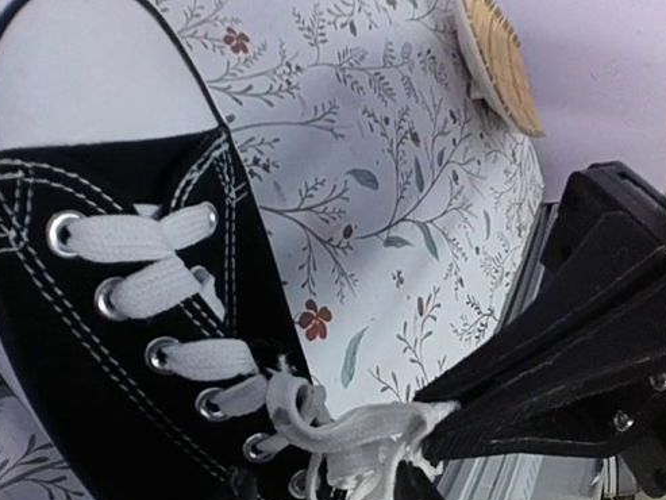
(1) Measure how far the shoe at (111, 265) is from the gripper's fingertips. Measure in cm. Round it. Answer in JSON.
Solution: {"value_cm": 7}
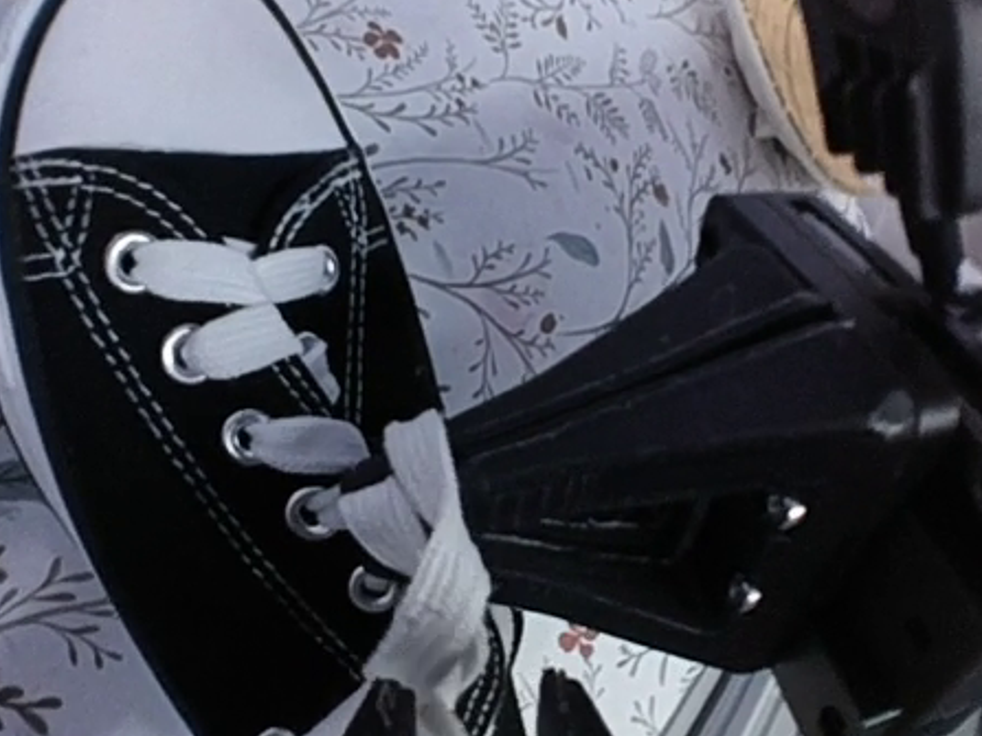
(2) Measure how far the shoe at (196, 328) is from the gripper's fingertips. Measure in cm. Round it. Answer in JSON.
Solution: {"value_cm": 7}
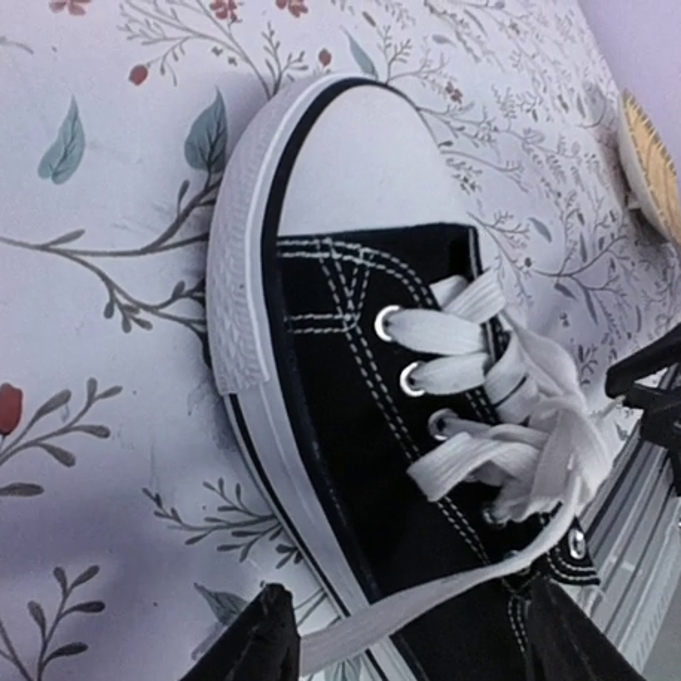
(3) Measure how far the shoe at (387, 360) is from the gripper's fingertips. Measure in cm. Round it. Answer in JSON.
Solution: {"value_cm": 6}
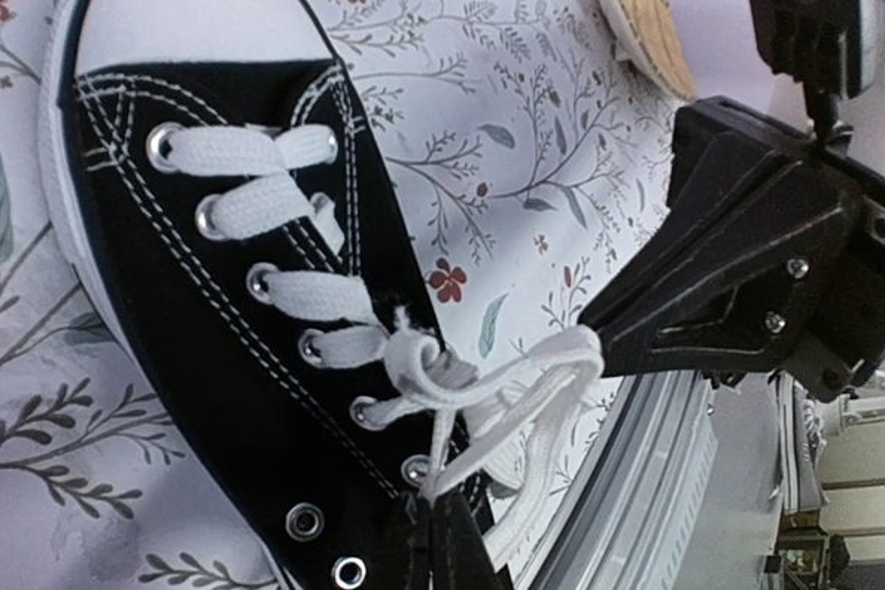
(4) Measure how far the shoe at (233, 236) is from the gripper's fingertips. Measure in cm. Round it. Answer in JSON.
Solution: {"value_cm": 7}
